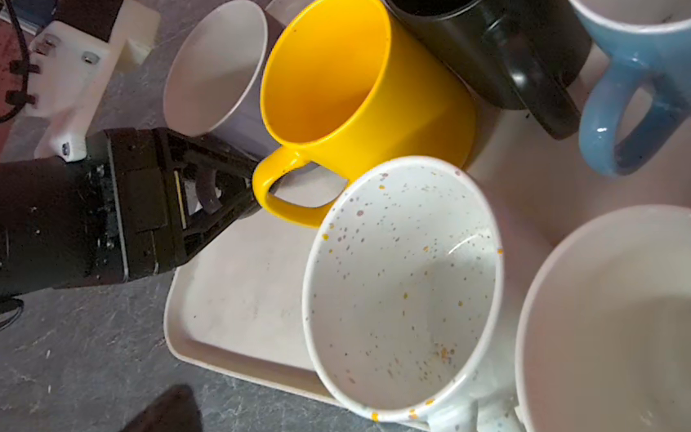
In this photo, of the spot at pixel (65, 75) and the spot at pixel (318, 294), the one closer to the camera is the spot at pixel (318, 294).
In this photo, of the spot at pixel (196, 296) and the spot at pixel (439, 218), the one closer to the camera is the spot at pixel (439, 218).
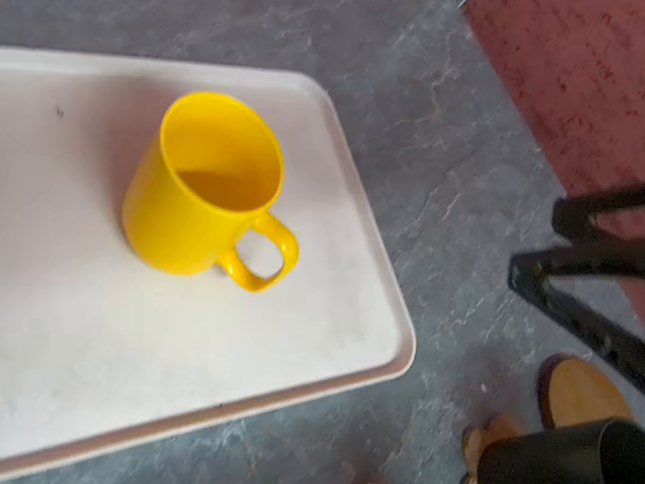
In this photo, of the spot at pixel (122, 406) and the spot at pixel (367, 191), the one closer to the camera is the spot at pixel (122, 406).
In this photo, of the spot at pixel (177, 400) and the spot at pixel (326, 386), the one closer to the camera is the spot at pixel (177, 400).
